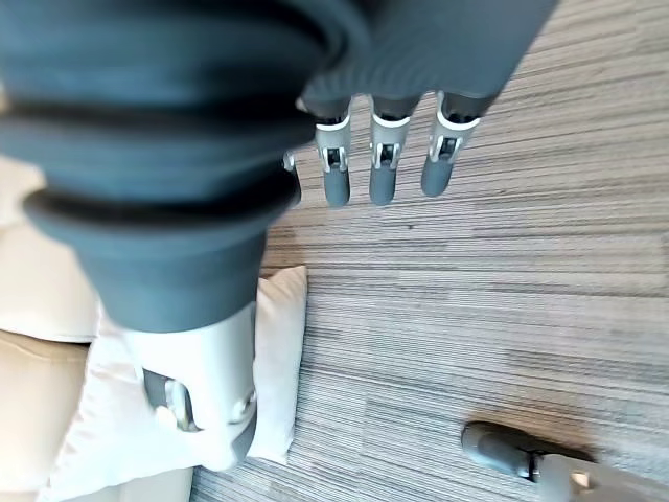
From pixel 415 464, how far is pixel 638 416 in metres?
0.339

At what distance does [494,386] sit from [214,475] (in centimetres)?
64.7

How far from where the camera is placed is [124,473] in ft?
1.695

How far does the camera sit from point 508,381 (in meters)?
0.550

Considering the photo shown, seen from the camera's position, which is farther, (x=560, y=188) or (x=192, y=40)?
(x=560, y=188)

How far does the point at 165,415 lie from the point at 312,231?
2.373 ft

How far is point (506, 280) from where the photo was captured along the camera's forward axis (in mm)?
574

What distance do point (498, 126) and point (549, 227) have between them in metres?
0.216

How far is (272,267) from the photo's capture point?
32.04 inches

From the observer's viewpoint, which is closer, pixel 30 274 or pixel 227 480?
pixel 30 274

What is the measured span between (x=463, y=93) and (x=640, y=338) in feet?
1.990

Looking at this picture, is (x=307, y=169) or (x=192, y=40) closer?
(x=192, y=40)

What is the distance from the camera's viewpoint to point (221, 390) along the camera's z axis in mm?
65

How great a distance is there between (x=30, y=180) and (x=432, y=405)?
2.813 feet

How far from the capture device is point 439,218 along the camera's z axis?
64.7cm

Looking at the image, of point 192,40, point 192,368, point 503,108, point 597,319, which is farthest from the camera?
point 503,108

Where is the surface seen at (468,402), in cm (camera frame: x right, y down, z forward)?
(25.4, 23.0, 57.2)

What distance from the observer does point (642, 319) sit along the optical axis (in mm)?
485

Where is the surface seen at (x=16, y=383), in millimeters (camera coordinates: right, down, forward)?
(-483, 182, 521)

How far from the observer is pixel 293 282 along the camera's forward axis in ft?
2.501

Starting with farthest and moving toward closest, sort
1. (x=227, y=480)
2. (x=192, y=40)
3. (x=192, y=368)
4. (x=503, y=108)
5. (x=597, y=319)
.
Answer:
(x=227, y=480), (x=503, y=108), (x=597, y=319), (x=192, y=368), (x=192, y=40)

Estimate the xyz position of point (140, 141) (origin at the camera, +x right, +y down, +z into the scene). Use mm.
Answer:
(-21, -15, 39)

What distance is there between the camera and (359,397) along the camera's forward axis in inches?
26.01
